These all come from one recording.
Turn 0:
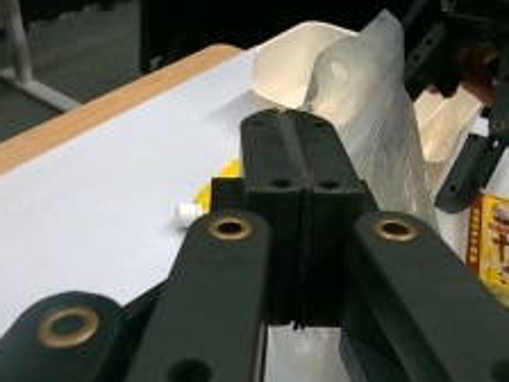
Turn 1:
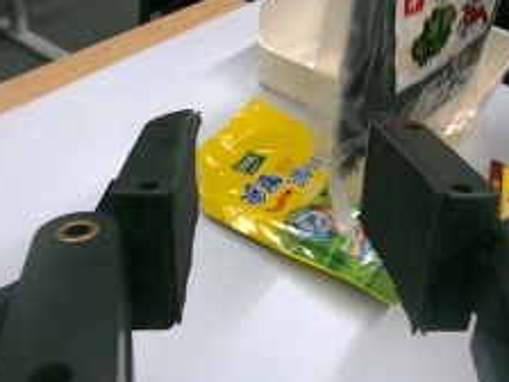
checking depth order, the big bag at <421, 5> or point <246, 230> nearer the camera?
The big bag at <421, 5>
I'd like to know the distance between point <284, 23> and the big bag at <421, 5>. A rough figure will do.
12 inches
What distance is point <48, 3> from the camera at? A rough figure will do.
81 inches
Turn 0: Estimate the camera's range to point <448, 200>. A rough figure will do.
9 inches
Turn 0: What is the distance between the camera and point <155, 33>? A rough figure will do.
63 inches
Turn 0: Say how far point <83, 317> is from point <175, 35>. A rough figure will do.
67 inches
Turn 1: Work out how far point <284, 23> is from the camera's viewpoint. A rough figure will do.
21 inches
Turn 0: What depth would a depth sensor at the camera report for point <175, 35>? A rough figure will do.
65 inches
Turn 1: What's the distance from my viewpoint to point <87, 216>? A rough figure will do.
3 inches
